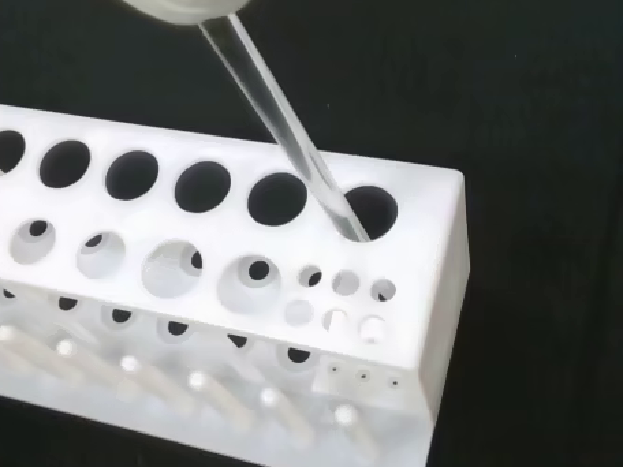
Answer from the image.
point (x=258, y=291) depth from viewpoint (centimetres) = 37.1
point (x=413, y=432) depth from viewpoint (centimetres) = 33.7
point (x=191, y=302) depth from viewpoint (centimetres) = 28.4
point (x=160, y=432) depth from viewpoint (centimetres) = 35.7
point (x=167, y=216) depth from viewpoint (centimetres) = 29.9
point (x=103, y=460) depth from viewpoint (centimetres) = 35.8
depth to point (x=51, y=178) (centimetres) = 42.5
